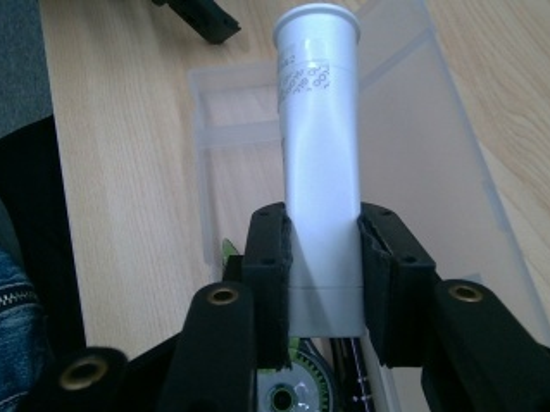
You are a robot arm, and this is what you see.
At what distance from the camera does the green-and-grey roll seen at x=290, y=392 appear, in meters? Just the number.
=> 0.167
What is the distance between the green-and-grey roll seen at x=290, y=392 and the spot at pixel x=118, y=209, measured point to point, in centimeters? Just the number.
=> 13.2
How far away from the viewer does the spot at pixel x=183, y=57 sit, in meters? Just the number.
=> 0.250
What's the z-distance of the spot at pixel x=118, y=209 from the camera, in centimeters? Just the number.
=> 21.2
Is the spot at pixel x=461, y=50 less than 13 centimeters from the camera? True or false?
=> False.
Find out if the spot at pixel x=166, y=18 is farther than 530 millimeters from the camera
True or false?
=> False.
